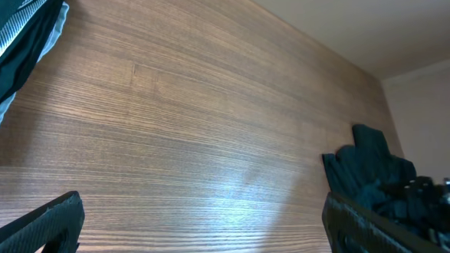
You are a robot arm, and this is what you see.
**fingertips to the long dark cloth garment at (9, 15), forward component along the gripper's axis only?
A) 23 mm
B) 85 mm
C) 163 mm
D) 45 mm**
C)

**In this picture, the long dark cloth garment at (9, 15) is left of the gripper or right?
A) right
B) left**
B)

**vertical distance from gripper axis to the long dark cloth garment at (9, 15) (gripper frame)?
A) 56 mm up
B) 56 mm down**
A)

